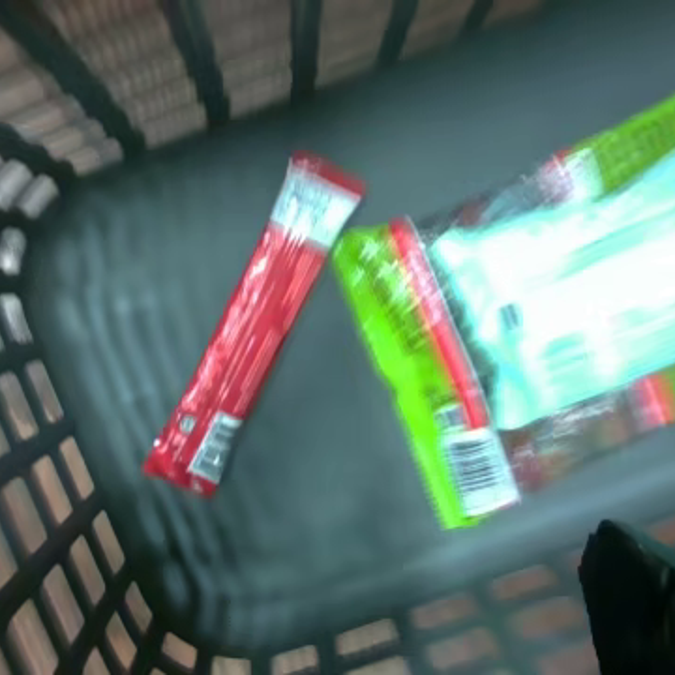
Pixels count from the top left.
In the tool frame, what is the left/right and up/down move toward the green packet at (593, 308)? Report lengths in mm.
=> It's 121 millimeters to the right and 21 millimeters down in the gripper's frame.
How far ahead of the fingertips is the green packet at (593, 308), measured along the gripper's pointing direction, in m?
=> Roughly 0.148 meters ahead of the tips.
